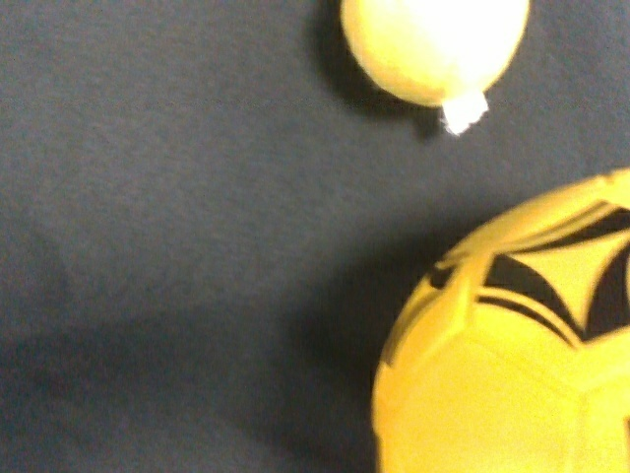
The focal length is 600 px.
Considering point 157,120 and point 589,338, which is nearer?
point 589,338

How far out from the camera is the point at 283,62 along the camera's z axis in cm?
26.9

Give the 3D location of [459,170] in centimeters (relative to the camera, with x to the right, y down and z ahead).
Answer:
(6.4, -3.0, 26.9)

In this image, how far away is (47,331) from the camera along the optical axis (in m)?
0.271

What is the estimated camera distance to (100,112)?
0.271m

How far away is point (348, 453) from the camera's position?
0.269 meters

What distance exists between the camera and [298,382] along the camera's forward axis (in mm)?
270

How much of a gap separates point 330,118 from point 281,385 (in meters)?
0.122

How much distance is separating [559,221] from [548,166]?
0.374ft

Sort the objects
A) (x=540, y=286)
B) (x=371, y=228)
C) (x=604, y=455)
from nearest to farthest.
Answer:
1. (x=604, y=455)
2. (x=540, y=286)
3. (x=371, y=228)

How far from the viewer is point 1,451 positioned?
27.1cm

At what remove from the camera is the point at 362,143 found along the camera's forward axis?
0.882ft

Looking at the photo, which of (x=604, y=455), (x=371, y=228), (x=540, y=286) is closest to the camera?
(x=604, y=455)

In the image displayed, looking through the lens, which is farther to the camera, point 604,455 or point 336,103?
point 336,103

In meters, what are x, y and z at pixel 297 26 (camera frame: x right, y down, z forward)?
(-0.008, -0.095, 0.269)

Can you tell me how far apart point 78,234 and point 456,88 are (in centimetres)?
17.5

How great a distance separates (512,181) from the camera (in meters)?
0.268

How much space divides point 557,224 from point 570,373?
45mm

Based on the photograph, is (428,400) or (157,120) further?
(157,120)

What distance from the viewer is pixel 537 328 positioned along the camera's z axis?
0.474 ft

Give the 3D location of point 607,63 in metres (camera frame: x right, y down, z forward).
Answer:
(0.129, -0.077, 0.268)

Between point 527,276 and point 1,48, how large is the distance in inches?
9.70

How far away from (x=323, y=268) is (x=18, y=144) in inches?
5.82
